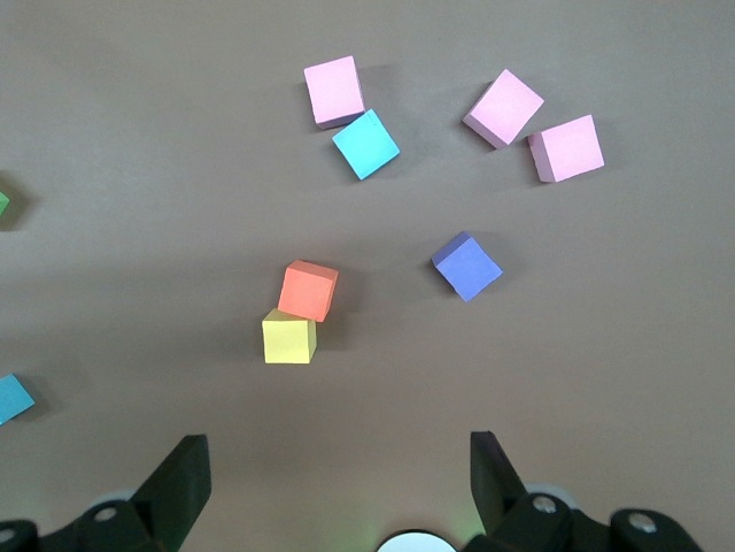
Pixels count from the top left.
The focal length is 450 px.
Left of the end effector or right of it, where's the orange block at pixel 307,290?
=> Left, judging by the image.
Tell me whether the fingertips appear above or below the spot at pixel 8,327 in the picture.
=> The fingertips appear below the spot at pixel 8,327 in the picture.
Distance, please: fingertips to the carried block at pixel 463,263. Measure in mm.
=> The carried block at pixel 463,263 is 415 millimeters away.
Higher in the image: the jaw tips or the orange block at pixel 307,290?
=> The orange block at pixel 307,290 is higher in the image.
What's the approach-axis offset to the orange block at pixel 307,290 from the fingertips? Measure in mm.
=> Looks like 413 millimeters.
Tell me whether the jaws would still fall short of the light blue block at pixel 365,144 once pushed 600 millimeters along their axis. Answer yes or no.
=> no
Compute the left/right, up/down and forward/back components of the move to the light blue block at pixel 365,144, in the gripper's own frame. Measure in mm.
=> Move 9 millimeters to the right, 175 millimeters up and 388 millimeters forward.
